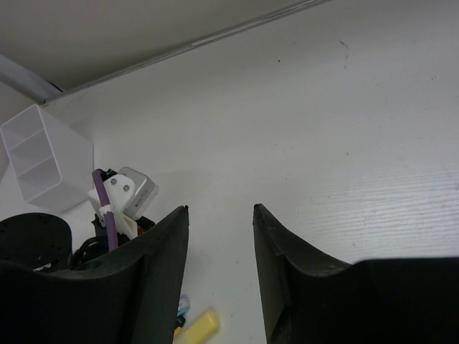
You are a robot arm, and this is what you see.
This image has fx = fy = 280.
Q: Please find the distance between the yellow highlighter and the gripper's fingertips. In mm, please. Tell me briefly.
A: That's about 255 millimeters.
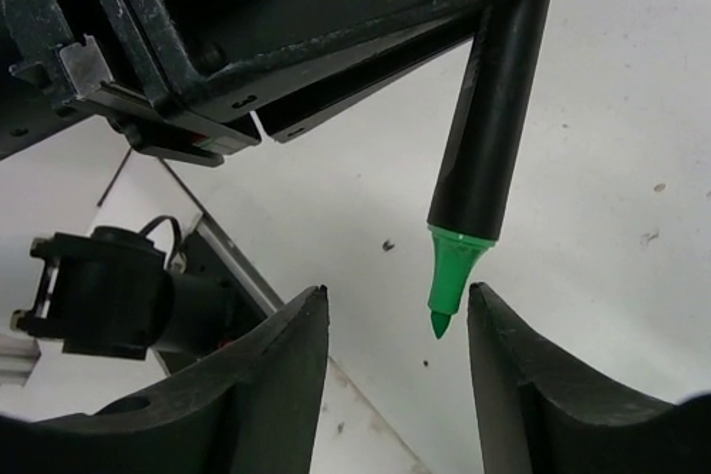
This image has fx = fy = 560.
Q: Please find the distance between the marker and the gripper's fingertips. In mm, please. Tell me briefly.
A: That's about 50 millimeters.
